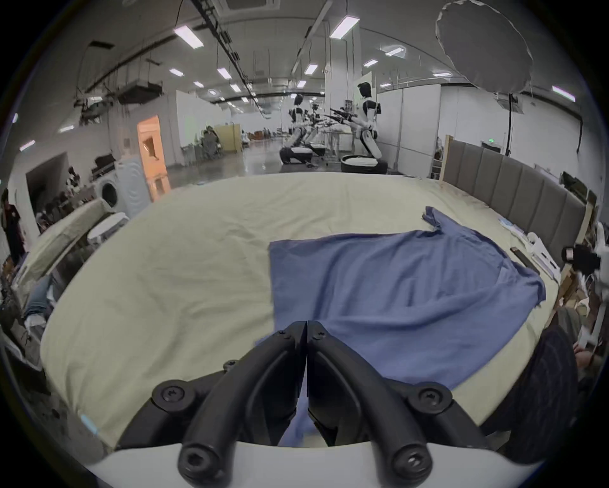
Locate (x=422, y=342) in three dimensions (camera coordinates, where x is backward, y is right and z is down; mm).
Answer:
(-194, 166, 136)

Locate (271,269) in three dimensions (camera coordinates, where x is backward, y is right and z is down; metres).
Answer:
(-0.328, -0.062, 0.046)

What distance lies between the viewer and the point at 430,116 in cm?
191.1

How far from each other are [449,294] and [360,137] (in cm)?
278.8

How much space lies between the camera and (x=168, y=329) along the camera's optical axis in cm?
20.9

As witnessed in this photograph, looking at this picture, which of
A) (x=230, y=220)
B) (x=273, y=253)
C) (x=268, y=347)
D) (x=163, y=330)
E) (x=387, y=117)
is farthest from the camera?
(x=387, y=117)

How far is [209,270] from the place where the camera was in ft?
1.07

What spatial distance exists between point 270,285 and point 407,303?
0.754 feet

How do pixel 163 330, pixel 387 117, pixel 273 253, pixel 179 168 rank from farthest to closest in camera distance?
pixel 179 168 > pixel 387 117 > pixel 273 253 > pixel 163 330

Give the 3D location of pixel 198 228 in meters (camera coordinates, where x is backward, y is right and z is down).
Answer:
(-0.469, -0.312, -0.047)

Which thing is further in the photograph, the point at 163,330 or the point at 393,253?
the point at 393,253

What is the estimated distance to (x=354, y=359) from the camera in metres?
0.07

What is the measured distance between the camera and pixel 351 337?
0.699 feet

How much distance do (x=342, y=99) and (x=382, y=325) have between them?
660.5 centimetres

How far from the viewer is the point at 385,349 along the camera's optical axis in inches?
7.64

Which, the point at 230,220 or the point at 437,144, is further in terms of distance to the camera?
the point at 437,144

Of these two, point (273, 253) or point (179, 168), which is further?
point (179, 168)

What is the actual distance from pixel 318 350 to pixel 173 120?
7868mm

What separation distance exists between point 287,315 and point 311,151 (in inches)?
158.21

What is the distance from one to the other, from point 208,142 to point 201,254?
702.6 centimetres

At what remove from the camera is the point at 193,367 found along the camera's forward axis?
170 millimetres

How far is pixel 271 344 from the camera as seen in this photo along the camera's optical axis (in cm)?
8.0

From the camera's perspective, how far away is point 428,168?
2.35 metres
